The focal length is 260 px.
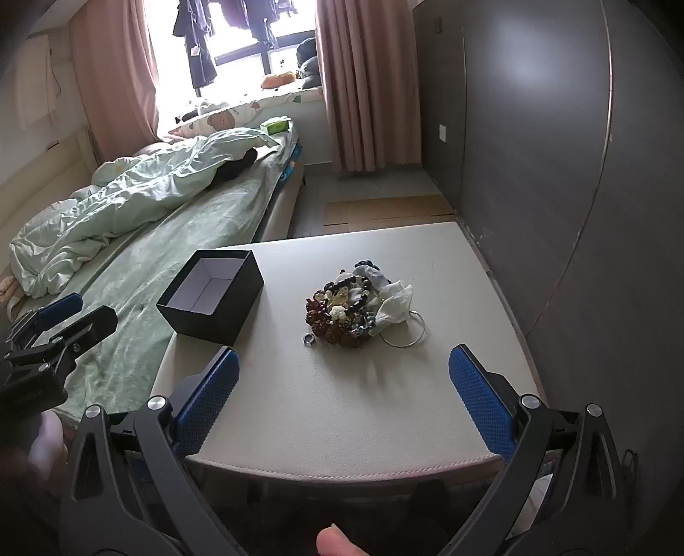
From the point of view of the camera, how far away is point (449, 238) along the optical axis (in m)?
0.388

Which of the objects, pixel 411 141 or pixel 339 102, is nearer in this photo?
pixel 339 102

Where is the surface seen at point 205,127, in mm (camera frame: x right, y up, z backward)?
(-986, 1049, -1479)

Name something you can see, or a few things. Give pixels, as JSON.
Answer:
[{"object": "small silver ring", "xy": [309, 339]}, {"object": "thin wire hoop", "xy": [408, 334]}]

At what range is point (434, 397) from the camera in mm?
218

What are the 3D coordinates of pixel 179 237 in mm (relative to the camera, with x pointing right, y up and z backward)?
(-381, 87, -525)

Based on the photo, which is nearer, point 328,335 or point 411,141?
point 328,335

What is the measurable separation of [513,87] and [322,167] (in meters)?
1.413

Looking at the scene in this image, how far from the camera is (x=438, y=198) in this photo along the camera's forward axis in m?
1.373

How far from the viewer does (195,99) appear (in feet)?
6.287

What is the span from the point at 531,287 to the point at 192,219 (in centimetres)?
98.1

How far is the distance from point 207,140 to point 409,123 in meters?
1.193

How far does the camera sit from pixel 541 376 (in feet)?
1.873

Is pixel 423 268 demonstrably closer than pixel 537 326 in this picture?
Yes

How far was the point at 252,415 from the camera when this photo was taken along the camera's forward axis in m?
0.224

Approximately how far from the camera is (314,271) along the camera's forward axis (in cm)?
37.6

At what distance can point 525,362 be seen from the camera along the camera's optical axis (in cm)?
21.9

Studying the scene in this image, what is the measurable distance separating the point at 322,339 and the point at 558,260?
0.629 meters
